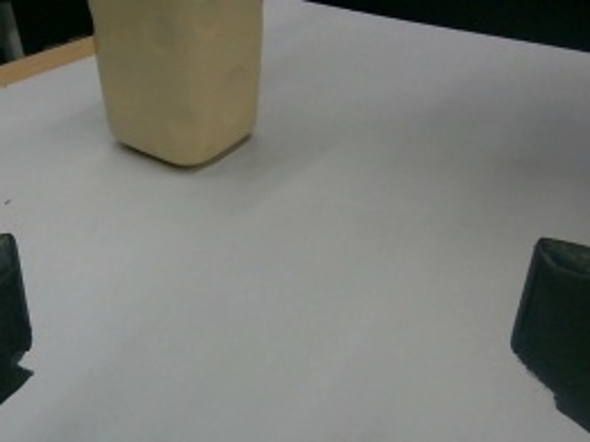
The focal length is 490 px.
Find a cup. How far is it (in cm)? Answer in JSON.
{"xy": [180, 73], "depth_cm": 26.3}
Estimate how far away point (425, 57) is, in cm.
46.8
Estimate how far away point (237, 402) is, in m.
0.18
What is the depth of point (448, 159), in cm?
32.8
